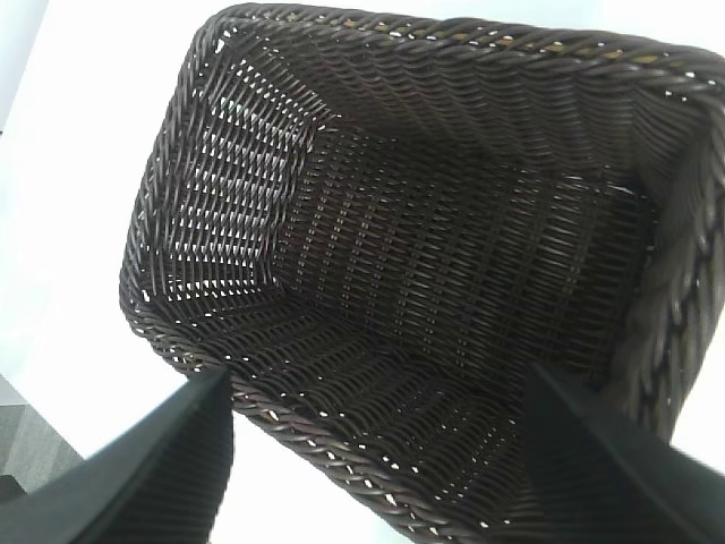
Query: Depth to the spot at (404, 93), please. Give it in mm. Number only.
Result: 295
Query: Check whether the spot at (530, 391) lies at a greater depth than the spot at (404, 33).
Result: nope
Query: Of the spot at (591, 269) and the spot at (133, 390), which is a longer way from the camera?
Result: spot at (133, 390)
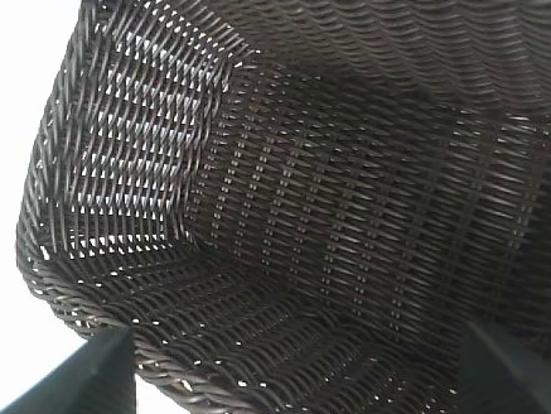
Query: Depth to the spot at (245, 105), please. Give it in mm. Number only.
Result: 394
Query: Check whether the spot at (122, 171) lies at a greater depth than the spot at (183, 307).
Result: yep
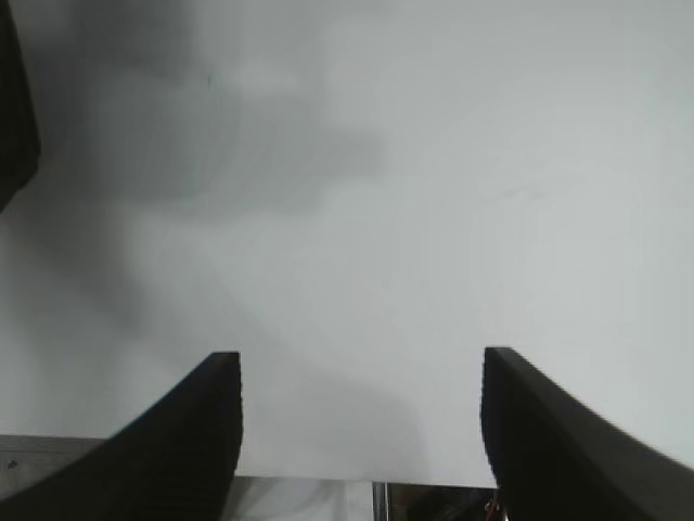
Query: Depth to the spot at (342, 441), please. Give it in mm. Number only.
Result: 333
